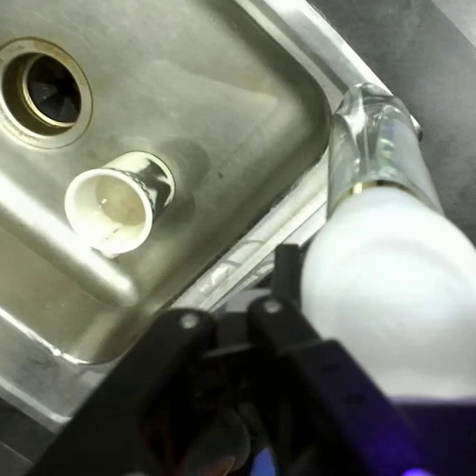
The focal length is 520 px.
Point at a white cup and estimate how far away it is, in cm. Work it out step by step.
Pixel: (118, 194)
Edge pixels: (72, 227), (174, 182)
Apparent span = sqrt((174 - 72)^2 + (227 - 182)^2) = 111 px
Physical span ≈ 10.9 cm
Depth = focal length * physical span / apparent span = 520 * 10.9 / 111 = 51.1 cm
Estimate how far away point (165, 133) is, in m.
0.54
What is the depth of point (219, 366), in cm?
11.2
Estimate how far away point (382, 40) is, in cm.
35.7
